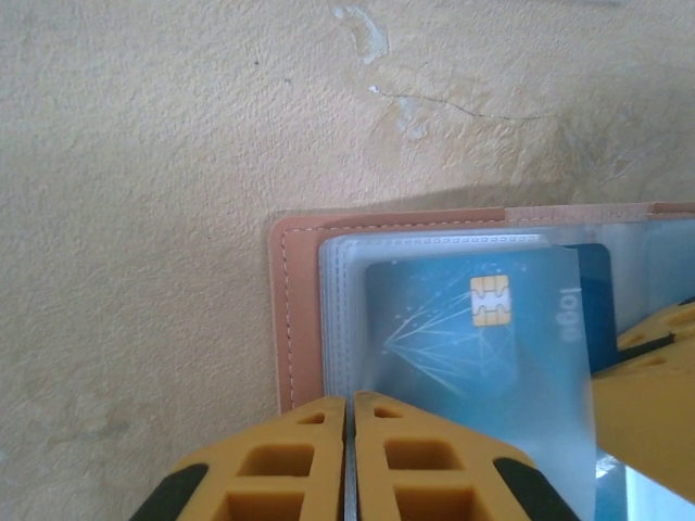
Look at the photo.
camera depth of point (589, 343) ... 10.0 cm
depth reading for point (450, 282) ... 9.6 cm
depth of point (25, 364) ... 8.3 cm
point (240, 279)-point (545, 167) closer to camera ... point (240, 279)
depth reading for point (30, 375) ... 8.4 cm
